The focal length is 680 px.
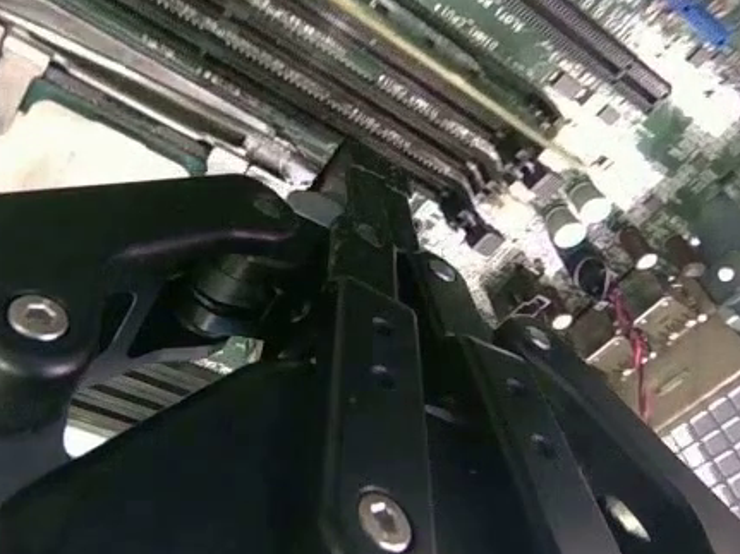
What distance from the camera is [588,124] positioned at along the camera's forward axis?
0.175 meters

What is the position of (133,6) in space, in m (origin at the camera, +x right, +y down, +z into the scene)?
(-0.050, -0.057, 0.135)

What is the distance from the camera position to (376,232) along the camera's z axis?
0.133m

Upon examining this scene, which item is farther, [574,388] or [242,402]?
[574,388]

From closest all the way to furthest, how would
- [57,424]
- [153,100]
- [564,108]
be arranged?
[57,424] → [153,100] → [564,108]

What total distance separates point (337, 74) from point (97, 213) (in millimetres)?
80

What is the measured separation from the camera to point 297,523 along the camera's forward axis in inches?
2.69

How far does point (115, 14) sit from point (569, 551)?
12.7cm

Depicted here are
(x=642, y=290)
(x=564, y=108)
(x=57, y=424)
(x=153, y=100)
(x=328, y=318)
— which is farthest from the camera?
(x=642, y=290)

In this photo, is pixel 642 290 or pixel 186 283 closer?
pixel 186 283

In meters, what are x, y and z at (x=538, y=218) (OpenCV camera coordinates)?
(0.046, -0.016, 0.192)

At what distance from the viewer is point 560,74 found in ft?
0.535

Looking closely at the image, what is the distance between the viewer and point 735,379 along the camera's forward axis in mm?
192

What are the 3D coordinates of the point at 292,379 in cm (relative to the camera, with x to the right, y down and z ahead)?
(-1.0, 1.3, 8.8)

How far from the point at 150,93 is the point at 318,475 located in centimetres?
10.9

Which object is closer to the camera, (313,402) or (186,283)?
(313,402)

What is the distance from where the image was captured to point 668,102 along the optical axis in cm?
17.4

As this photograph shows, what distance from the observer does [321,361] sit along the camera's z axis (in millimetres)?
88

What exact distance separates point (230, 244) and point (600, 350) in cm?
14.2

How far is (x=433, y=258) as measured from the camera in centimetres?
13.5

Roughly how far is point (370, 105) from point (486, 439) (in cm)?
9.3

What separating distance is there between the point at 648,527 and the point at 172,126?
0.121 metres

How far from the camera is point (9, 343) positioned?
0.066 m
